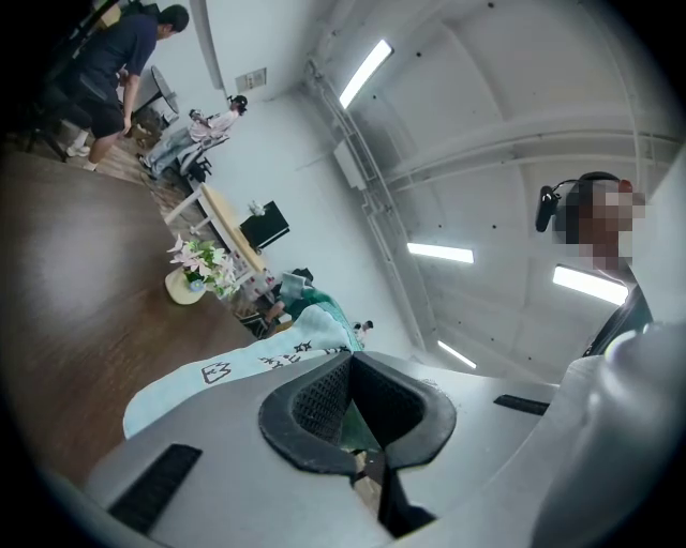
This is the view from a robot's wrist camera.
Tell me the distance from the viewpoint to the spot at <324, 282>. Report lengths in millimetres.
Somewhere near 3716 mm.
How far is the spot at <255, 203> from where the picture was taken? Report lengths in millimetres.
Roughly 1391 mm from the viewpoint.
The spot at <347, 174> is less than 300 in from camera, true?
Yes.
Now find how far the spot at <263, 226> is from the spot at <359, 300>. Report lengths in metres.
Roughly 3.084 m.
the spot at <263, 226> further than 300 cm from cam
No.
